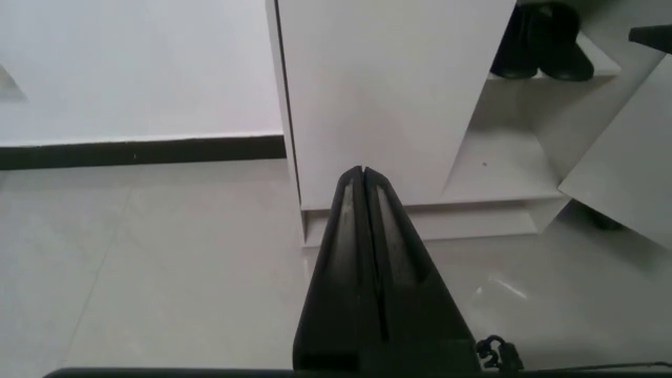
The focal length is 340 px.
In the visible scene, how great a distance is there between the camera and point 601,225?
644 mm

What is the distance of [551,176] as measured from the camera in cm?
54.0

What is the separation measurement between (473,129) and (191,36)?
495mm

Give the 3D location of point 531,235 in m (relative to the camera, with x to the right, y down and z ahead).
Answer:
(0.369, 0.075, 0.634)

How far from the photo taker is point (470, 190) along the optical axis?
0.53 metres

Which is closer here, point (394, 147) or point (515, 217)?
point (394, 147)

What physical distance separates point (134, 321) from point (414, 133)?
500 millimetres

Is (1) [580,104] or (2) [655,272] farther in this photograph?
(2) [655,272]

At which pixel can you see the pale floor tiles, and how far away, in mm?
[159, 274], 576 mm

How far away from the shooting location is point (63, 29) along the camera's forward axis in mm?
519

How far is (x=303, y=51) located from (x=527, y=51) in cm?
29.0

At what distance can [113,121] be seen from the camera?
641 millimetres

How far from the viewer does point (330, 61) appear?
1.099ft

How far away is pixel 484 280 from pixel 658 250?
0.34 meters

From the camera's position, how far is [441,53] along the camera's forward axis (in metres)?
0.34

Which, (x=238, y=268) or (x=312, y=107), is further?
(x=238, y=268)

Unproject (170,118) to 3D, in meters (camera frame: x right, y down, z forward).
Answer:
(-0.306, -0.146, 0.646)

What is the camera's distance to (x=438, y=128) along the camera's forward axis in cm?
41.4
